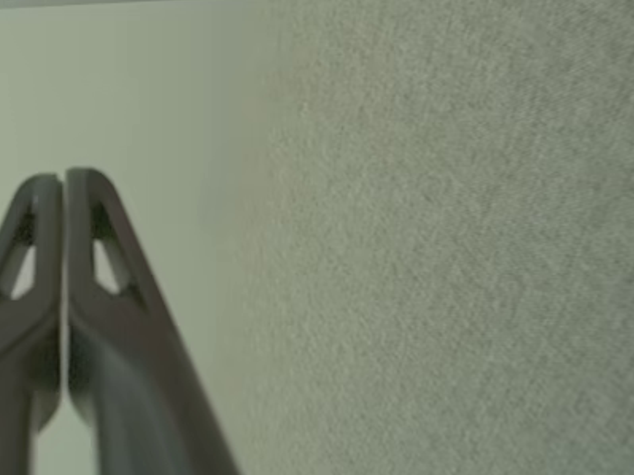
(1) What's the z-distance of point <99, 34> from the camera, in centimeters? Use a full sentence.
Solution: Point <99, 34> lies at roughly 71.7 cm from the camera.
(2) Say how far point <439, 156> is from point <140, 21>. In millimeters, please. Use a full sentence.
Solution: The distance separating point <439, 156> and point <140, 21> is roughly 541 mm.
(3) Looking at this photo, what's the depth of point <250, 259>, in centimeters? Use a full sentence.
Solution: Point <250, 259> sits 43.5 cm from the camera.
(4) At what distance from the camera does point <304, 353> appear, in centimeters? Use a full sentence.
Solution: In this image, the depth of point <304, 353> is roughly 36.7 cm.
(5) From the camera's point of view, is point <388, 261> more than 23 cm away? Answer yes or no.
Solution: Yes
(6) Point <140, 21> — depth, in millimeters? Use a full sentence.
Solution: Point <140, 21> appears at a camera distance of 726 mm.
